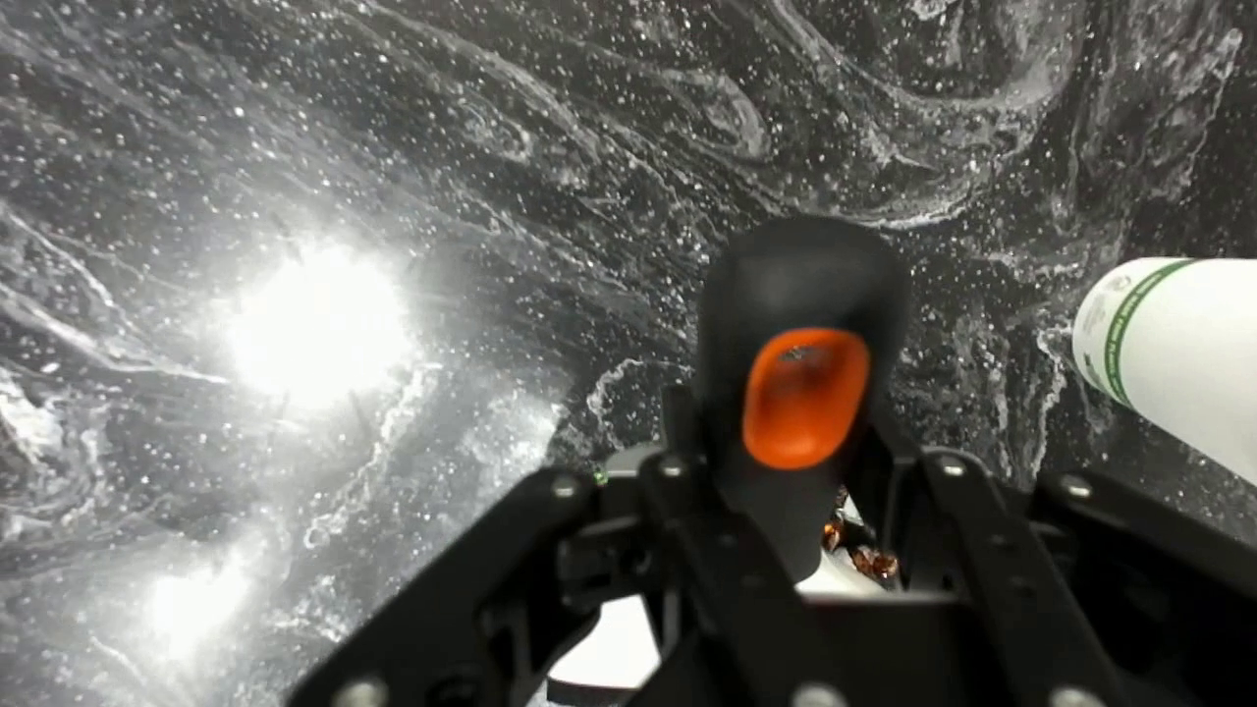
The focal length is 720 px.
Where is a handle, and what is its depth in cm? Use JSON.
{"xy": [805, 298], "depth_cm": 12.2}
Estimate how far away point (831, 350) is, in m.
0.13
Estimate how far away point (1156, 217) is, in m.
0.30
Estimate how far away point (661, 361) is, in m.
0.30
